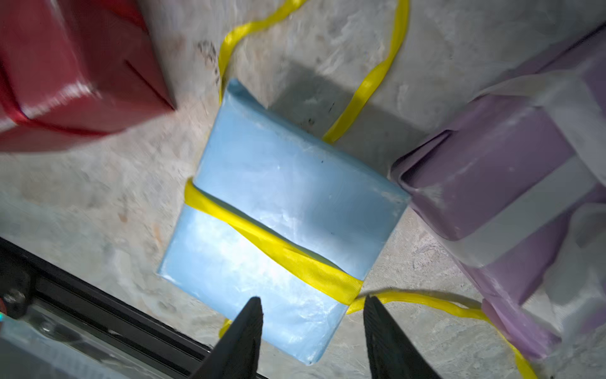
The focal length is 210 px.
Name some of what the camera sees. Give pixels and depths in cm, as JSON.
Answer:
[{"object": "light blue box", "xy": [278, 183], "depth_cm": 13.5}]

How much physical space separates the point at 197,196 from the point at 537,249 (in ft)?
0.70

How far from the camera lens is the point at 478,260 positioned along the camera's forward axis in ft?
0.42

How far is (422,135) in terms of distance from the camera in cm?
19.9

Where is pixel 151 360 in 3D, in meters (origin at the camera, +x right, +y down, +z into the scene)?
(-0.193, 0.198, 0.261)

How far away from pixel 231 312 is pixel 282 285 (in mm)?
44

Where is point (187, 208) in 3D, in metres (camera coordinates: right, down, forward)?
(-0.082, 0.013, 0.144)

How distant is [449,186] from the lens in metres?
0.13

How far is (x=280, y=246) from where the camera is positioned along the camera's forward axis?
0.14 metres

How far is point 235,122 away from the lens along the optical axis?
0.434 feet

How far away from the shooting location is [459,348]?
224mm

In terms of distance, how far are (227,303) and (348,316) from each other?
13.8 centimetres

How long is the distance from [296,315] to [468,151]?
14.7 cm

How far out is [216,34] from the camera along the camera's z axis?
20.2 cm

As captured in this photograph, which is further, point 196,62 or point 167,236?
point 167,236

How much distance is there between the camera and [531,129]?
11.9 centimetres

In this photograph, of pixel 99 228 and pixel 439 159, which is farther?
pixel 99 228

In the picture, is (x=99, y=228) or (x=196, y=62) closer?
(x=196, y=62)
